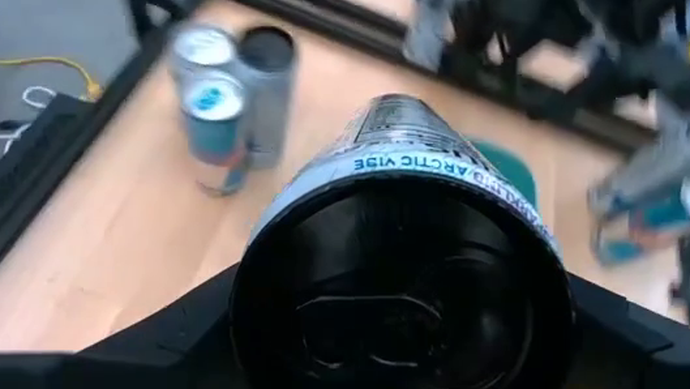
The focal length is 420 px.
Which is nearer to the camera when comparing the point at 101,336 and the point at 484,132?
the point at 101,336

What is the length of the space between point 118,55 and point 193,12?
116.1cm

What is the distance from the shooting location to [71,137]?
43.2cm

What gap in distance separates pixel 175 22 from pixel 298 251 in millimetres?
563

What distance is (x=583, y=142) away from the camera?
2.015ft

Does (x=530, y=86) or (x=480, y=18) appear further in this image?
(x=530, y=86)

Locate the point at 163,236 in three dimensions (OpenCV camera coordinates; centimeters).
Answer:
(-17.9, 4.2, 42.3)

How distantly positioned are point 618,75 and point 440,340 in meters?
0.301

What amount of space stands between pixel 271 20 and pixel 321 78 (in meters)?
0.120

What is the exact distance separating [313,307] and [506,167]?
1.471 ft

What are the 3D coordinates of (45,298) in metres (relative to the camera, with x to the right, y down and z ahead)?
(-0.263, 0.091, 0.376)

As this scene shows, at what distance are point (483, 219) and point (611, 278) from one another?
55.2 centimetres

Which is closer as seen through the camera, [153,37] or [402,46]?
[153,37]

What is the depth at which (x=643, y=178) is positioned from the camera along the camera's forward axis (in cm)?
48.6

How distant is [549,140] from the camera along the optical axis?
1.974ft

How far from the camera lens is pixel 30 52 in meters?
1.448

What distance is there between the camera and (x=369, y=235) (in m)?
0.069

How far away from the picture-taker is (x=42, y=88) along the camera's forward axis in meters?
1.400

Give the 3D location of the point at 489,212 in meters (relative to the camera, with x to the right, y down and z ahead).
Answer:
(0.023, 0.003, 0.065)

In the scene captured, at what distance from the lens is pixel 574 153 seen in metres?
0.600

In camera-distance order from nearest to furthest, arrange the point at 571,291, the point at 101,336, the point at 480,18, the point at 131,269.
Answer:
1. the point at 571,291
2. the point at 101,336
3. the point at 131,269
4. the point at 480,18

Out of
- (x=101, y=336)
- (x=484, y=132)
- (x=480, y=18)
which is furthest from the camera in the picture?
(x=484, y=132)

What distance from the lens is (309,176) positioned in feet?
0.233
